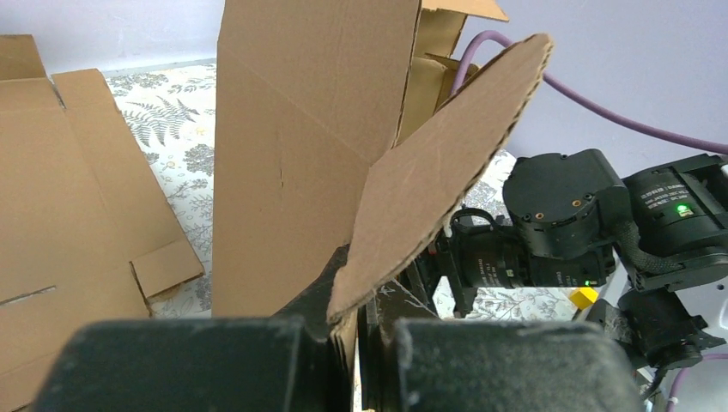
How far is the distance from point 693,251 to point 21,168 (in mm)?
617

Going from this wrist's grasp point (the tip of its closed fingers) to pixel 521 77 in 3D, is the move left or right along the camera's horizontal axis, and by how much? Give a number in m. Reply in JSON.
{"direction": "right", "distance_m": 0.033}

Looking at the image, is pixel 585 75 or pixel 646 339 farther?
pixel 585 75

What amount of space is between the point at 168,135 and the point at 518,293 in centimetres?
54.3

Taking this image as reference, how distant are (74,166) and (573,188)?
50.7cm

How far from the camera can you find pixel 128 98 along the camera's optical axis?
52.7 cm

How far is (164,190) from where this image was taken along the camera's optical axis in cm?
44.8

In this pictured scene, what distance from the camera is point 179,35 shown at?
60.8cm

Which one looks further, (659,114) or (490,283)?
(659,114)

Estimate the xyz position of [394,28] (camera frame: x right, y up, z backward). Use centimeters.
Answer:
(0.9, 5.7, -11.5)

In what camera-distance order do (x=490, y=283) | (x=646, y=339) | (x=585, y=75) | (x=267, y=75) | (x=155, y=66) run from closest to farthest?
1. (x=267, y=75)
2. (x=490, y=283)
3. (x=646, y=339)
4. (x=155, y=66)
5. (x=585, y=75)

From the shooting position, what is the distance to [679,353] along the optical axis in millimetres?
387

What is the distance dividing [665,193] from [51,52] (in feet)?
2.36

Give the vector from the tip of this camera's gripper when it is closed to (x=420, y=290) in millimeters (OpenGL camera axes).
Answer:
(46, -46, -148)

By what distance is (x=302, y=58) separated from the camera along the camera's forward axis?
0.509 ft

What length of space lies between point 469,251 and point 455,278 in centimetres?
2.6

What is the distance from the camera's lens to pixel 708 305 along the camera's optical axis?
1.220 ft

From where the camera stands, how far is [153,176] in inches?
17.58

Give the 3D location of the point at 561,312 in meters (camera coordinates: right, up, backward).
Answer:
(0.288, -0.151, -0.538)

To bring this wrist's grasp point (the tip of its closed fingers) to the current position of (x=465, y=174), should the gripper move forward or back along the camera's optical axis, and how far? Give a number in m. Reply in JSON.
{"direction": "back", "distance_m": 0.079}

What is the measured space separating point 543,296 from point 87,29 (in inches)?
29.88

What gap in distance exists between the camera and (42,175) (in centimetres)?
40.3

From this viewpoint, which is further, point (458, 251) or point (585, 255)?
point (458, 251)

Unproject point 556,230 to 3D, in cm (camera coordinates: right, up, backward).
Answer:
(12.0, -1.3, -23.1)

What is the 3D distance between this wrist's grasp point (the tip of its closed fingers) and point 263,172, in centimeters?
7.9

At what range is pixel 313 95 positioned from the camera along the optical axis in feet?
0.49

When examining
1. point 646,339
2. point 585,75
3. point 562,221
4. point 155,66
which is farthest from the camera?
point 585,75
